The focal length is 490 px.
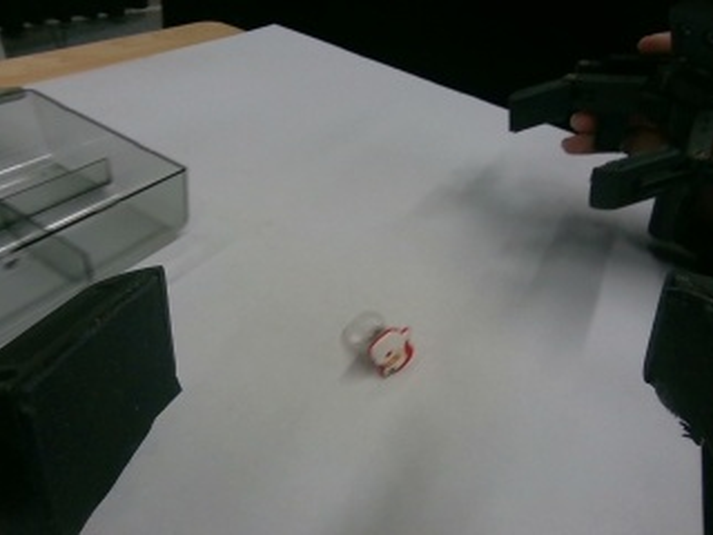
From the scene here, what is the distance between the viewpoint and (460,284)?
11.36 inches

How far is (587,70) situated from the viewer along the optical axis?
1.014ft

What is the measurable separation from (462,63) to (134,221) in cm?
55.1

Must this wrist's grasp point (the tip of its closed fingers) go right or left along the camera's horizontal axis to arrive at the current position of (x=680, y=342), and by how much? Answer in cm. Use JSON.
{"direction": "right", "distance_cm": 4.1}

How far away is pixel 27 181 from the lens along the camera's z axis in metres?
0.29

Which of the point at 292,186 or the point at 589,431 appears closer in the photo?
the point at 589,431

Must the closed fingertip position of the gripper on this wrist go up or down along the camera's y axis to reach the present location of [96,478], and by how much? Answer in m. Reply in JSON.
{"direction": "down", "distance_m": 0.022}

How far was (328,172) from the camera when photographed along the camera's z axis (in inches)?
14.08

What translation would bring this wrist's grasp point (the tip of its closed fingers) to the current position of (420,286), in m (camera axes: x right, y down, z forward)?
(0.026, 0.003, 0.168)

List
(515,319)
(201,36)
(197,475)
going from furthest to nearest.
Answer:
(201,36) → (515,319) → (197,475)

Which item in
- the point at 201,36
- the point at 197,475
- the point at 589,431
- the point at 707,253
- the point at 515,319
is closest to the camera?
the point at 197,475

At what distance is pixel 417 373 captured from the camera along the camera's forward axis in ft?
0.77

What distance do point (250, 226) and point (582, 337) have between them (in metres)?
0.20

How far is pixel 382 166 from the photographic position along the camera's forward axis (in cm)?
37.9

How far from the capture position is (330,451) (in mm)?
196

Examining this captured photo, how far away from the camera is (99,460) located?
0.227 feet

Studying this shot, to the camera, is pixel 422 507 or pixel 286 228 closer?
pixel 422 507

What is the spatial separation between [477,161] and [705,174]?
0.656 feet

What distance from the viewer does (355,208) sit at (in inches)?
12.97

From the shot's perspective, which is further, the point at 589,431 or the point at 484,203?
the point at 484,203

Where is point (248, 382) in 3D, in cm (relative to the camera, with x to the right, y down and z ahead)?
(-4.8, 5.1, 21.4)

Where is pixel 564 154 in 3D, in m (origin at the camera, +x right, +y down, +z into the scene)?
(0.196, -0.106, 0.450)

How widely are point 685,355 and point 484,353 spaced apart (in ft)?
0.59

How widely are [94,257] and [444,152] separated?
11.37 inches

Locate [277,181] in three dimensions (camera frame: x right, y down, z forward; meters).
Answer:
(-0.055, -0.059, 0.336)

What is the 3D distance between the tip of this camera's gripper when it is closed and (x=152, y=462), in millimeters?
128
